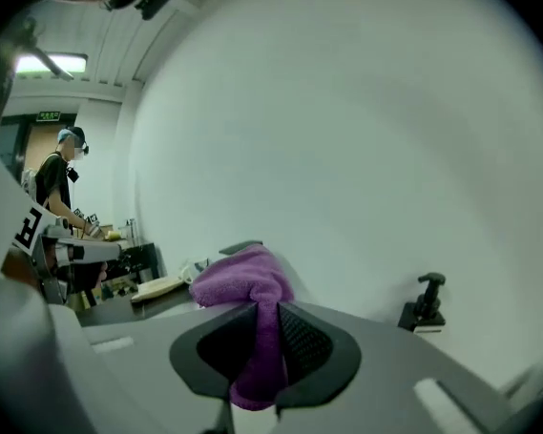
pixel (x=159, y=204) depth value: 66.0 centimeters
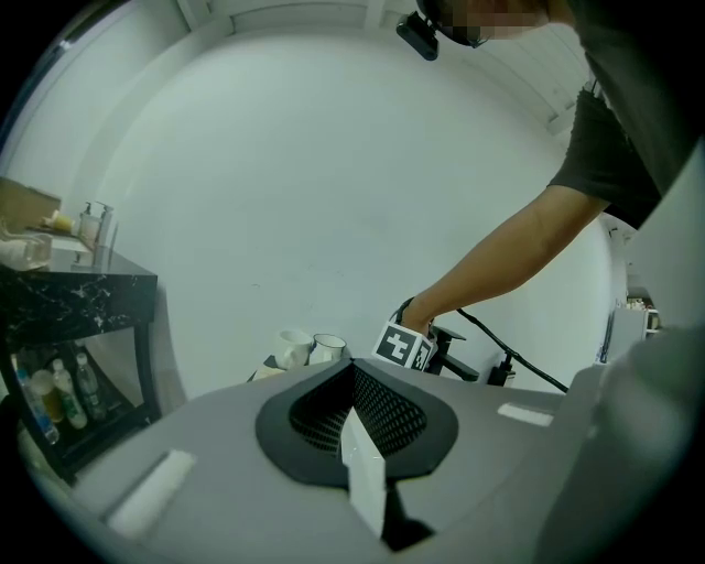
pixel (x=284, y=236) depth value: 40.4 centimeters
